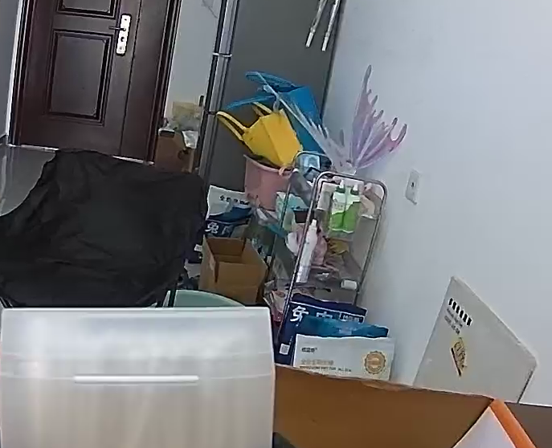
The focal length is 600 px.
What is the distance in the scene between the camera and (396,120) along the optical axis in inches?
78.25

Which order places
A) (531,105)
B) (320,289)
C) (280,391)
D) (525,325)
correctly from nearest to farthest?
(280,391) < (525,325) < (531,105) < (320,289)

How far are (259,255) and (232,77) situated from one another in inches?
37.22

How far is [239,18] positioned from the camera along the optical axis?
2708mm

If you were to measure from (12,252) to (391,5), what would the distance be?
1.61 meters

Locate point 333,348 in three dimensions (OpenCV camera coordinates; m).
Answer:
(0.160, 0.330, 1.607)

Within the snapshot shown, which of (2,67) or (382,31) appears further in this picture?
(2,67)

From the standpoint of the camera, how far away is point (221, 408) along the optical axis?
0.376 feet

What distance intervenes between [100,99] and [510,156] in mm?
3563

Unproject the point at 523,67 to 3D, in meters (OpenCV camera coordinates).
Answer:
(0.585, -0.367, 1.283)

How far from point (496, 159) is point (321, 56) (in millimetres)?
1612

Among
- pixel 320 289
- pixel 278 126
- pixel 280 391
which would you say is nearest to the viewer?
pixel 280 391

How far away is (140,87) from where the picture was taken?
4.29 metres

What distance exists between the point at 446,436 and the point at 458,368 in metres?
0.99

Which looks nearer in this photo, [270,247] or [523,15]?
[523,15]

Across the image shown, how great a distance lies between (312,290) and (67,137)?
3012 mm

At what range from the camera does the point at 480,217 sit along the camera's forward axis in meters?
1.39

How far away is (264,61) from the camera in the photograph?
9.148 feet

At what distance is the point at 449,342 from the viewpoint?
138.2 cm

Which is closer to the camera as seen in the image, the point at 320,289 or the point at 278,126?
the point at 320,289

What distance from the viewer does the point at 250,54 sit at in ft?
9.08

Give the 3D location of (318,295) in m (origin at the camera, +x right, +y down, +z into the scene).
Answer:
(0.142, 0.231, 1.965)

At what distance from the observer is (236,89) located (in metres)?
2.77
